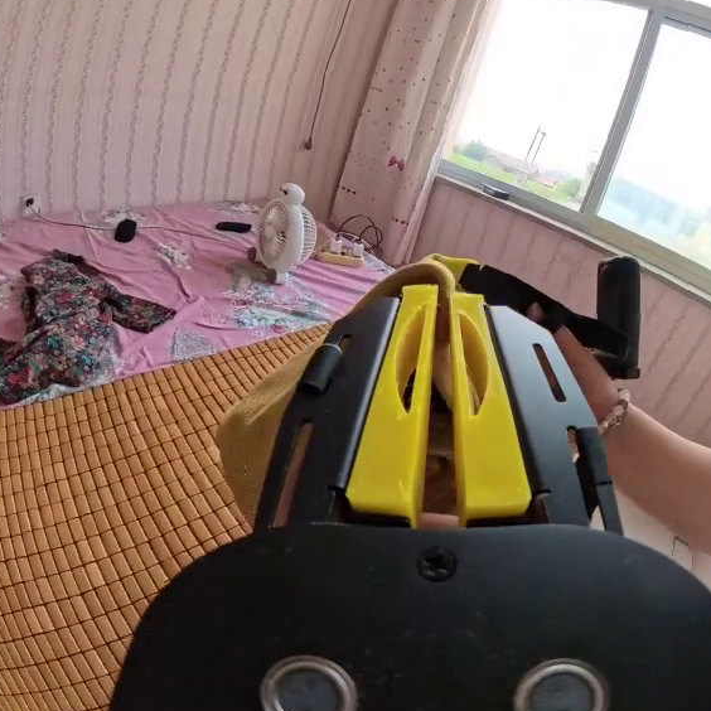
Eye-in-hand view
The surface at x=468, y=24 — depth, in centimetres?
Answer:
about 112.7 cm
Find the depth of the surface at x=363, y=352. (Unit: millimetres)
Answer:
about 95 mm
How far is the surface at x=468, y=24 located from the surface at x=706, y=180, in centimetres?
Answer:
about 140.3 cm
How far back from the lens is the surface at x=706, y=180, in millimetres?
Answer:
about 913 mm
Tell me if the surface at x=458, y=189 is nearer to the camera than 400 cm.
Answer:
yes
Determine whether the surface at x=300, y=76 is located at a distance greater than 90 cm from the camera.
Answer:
yes
